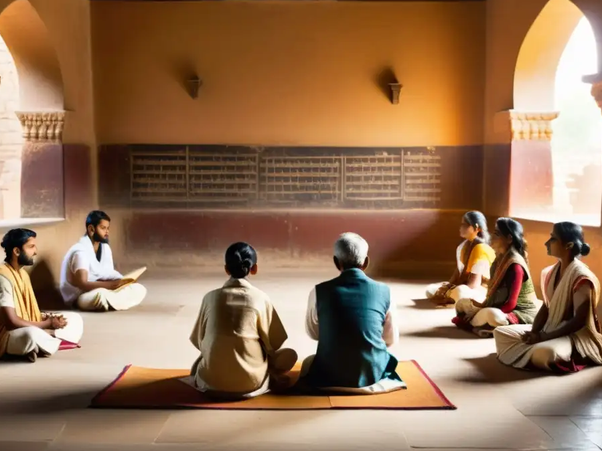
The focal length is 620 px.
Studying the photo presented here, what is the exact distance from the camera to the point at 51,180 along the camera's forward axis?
7894 millimetres

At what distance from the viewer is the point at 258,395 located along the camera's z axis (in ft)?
11.9

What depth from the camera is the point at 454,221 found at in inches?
350

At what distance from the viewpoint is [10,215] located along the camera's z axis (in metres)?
10.7

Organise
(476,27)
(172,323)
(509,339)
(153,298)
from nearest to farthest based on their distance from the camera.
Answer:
(509,339)
(172,323)
(153,298)
(476,27)

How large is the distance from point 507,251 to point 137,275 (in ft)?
12.3

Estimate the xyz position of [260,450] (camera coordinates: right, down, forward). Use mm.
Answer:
(-192, 1058, 2909)

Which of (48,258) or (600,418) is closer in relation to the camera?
(600,418)

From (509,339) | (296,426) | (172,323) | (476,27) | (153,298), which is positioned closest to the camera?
(296,426)

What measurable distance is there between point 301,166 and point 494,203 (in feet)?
8.93

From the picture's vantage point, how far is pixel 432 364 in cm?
442

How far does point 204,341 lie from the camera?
353 centimetres

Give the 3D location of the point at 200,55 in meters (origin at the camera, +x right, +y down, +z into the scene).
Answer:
(-1.43, -2.42, 8.78)

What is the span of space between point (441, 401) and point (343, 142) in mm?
5805

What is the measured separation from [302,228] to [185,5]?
3.56 meters

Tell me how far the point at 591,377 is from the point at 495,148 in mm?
4887

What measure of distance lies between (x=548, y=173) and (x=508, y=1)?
225cm

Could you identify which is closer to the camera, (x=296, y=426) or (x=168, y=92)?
(x=296, y=426)

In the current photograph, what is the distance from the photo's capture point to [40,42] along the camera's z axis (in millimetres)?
7384

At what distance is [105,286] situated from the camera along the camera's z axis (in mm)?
6223

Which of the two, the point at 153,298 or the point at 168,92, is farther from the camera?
the point at 168,92

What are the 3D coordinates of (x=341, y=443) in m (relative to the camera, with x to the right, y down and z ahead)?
(0.20, 1.06, 3.00)

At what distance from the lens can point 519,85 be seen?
7878 mm
